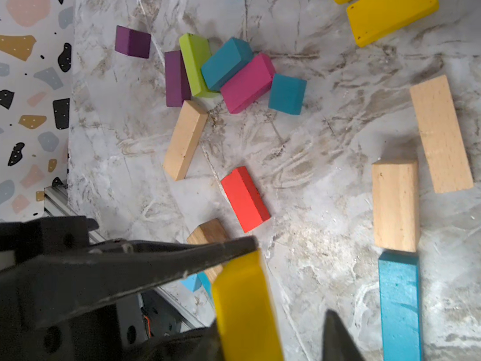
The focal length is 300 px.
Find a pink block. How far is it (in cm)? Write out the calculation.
Location: (249, 84)
Edges: (226, 105), (272, 63)
Span in pixels = √((272 - 226)² + (105 - 63)²) = 62 px
True span ≈ 6.3 cm
Distance from the camera = focal length · true span / span in pixels = 300 · 6.3 / 62 = 30.5 cm
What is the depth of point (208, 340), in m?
0.080
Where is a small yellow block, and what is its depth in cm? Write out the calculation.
Location: (249, 338)
Edges: (219, 334), (275, 322)
Span in pixels = √((275 - 219)² + (334 - 322)²) = 57 px
True span ≈ 1.4 cm
Distance from the camera = focal length · true span / span in pixels = 300 · 1.4 / 57 = 7.4 cm
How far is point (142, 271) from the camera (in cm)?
10.6
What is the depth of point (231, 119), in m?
0.324
